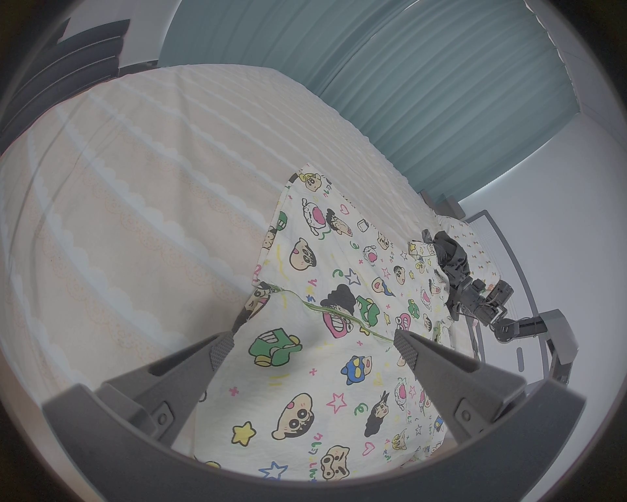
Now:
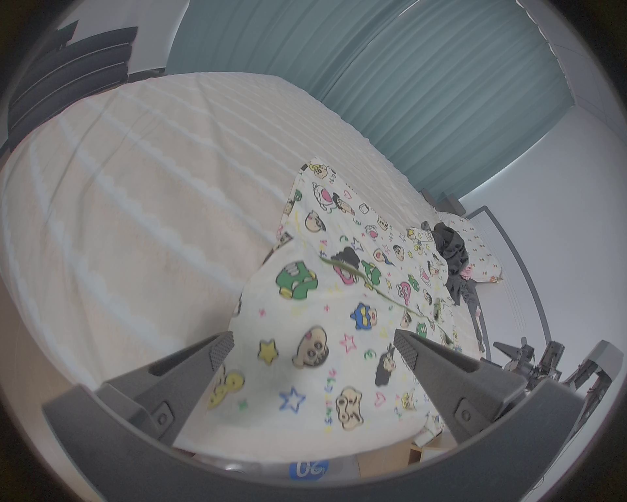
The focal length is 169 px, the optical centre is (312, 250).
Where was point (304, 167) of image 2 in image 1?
[293, 177]
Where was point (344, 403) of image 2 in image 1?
[330, 461]
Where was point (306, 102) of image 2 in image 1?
[302, 97]
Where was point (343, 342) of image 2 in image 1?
[331, 403]
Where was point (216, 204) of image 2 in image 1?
[173, 246]
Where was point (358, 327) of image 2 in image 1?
[349, 382]
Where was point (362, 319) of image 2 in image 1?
[354, 371]
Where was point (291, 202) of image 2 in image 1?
[273, 231]
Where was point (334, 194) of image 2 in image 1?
[328, 211]
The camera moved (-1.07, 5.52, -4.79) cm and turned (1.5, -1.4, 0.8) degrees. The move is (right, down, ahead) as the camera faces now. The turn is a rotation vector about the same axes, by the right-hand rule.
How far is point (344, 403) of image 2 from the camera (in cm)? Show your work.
Same point in image 1: (330, 461)
Lens distortion: too large to triangulate
Depth ≈ 14.5 cm
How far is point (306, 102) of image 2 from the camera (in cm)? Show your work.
Same point in image 1: (302, 97)
Lens distortion: too large to triangulate
Depth ≈ 70.0 cm
